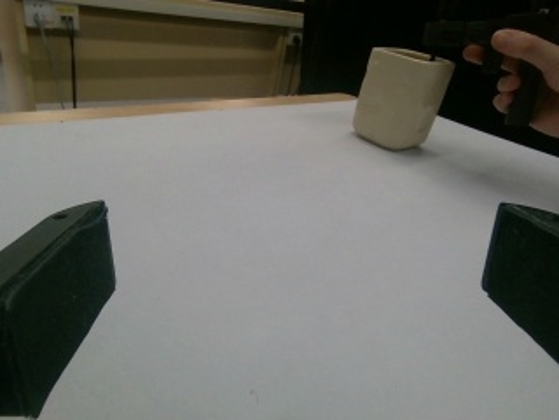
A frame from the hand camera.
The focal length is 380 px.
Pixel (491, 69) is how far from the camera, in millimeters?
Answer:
That's 436 mm.
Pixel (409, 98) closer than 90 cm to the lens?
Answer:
yes
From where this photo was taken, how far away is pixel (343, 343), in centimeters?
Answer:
I'd say 20.1 cm.
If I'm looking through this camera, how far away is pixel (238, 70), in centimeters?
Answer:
Close to 182.1 cm.
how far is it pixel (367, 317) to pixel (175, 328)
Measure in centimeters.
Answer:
My estimate is 10.8 cm.
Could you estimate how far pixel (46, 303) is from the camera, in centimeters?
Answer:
6.3 cm or so.
